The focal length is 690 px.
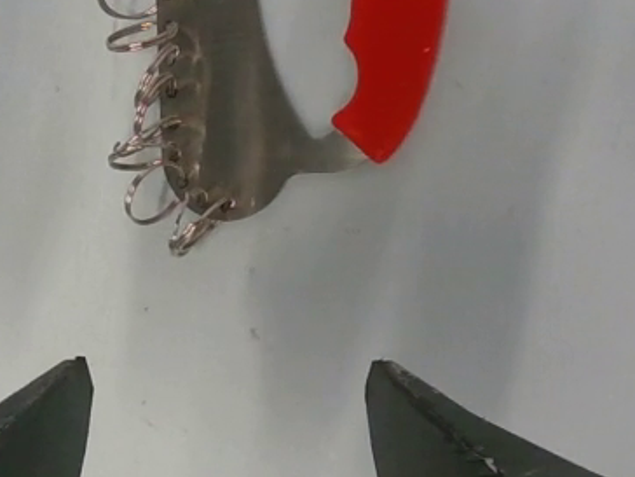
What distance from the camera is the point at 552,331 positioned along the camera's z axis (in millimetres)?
195

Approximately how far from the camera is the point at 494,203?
19.6 centimetres

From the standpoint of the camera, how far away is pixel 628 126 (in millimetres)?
187

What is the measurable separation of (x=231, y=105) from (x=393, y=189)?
5.6 centimetres

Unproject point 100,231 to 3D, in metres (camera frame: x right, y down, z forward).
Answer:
(-0.075, -0.003, 0.231)

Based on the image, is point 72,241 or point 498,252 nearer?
point 498,252

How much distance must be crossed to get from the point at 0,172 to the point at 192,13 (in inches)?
3.64

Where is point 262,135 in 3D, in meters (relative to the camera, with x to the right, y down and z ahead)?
(-0.017, -0.031, 0.211)

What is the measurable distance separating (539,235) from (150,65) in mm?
129

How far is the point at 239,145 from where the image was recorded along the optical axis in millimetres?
213

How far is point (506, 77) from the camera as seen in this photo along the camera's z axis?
0.635ft

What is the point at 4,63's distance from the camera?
23.7cm

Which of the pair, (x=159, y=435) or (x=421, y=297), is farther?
(x=159, y=435)

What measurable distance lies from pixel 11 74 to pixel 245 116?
0.092 m

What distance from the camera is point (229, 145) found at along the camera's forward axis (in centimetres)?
21.4

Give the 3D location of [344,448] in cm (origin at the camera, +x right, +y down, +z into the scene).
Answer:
(0.8, 6.6, 21.3)

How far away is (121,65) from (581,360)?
167mm

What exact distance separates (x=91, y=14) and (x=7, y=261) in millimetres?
93

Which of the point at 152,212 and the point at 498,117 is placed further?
the point at 152,212

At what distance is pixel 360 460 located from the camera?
0.212 m

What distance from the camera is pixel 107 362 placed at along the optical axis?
0.769 ft
